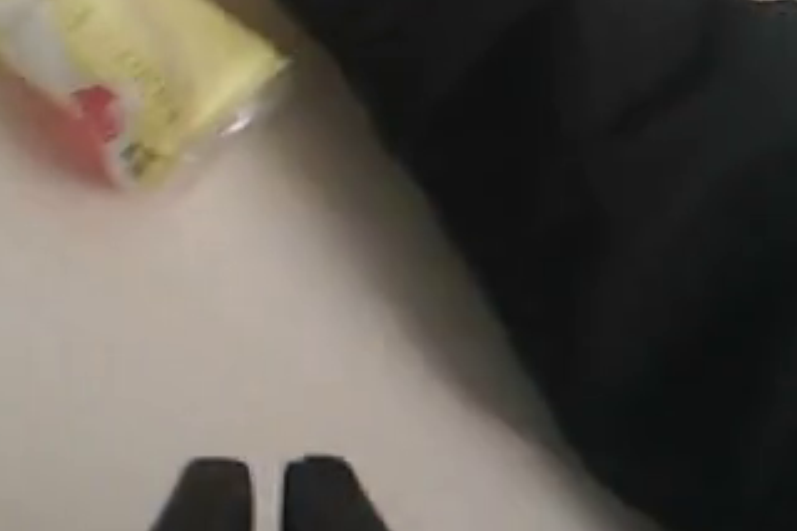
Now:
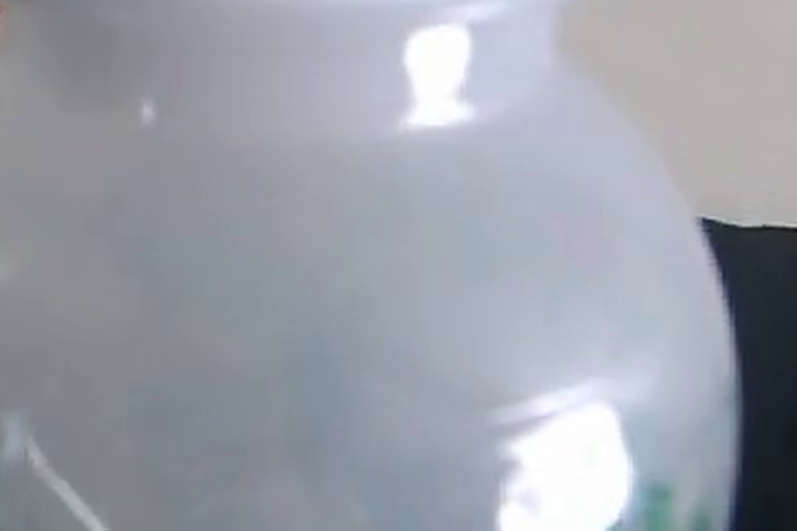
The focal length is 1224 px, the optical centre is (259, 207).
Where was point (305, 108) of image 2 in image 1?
out of view
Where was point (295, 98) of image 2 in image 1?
out of view
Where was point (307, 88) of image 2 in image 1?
out of view
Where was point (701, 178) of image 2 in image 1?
out of view
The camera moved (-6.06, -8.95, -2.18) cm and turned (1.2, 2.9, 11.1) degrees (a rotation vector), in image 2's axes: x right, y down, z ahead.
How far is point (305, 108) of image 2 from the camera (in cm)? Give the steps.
Same point in image 1: out of view, so can't triangulate
Estimated depth ≈ 7.4 cm
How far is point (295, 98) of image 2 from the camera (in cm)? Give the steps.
Same point in image 1: out of view, so can't triangulate
Estimated depth ≈ 7.3 cm
